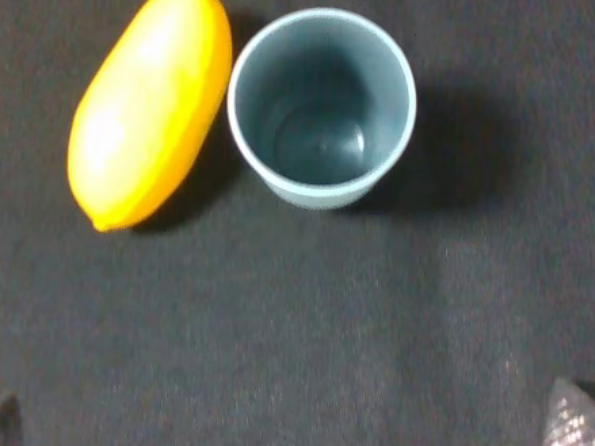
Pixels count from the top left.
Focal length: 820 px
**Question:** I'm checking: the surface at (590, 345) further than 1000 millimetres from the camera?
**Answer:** No

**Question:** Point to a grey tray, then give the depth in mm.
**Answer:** This photo doesn't show any grey tray.

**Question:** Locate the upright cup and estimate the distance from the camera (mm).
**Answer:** (321, 106), 424 millimetres

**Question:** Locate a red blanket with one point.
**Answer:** I'd need a view that shows the red blanket, and this one doesn't.

